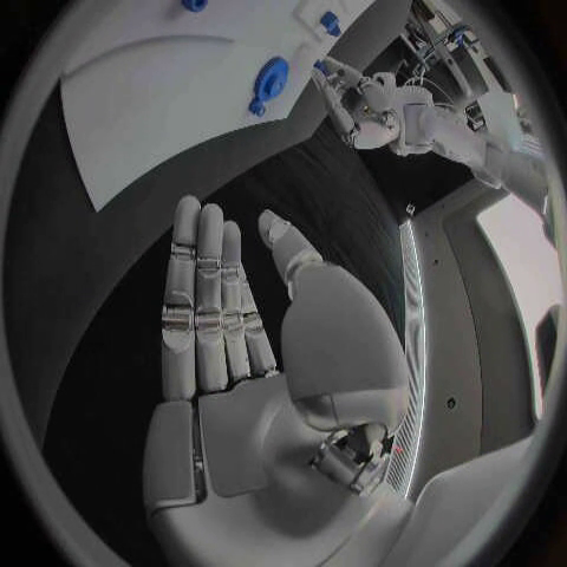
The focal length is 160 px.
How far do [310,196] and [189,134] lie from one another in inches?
39.74

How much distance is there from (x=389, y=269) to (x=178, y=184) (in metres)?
1.816

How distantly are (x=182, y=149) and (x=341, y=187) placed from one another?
4.957 ft

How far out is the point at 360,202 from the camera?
148.4cm

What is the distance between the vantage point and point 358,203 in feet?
4.724

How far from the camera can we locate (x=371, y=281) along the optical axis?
1173 millimetres

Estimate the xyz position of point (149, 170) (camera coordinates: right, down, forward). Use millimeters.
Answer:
(-151, -105, 131)

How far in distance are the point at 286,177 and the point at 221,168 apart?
0.793m

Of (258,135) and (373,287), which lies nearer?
(258,135)

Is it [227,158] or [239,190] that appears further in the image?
[239,190]

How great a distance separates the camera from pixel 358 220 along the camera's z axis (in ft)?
4.366

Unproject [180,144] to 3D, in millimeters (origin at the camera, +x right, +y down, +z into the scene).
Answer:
(-116, -130, 138)

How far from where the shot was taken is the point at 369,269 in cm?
119.9

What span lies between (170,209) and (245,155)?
198 millimetres

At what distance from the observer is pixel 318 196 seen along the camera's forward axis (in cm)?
108.1

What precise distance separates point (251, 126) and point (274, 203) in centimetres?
60.6

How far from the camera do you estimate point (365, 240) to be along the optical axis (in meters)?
1.302

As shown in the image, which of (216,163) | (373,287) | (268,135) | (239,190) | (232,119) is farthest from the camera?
(373,287)

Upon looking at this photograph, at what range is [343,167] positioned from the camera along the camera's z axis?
4.972 feet

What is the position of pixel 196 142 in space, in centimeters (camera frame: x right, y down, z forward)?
(-10.5, -14.4, 15.8)

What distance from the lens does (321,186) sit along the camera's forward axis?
3.774ft

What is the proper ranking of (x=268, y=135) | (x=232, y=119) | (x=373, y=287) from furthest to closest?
(x=373, y=287) → (x=268, y=135) → (x=232, y=119)

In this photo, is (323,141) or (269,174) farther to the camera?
(323,141)
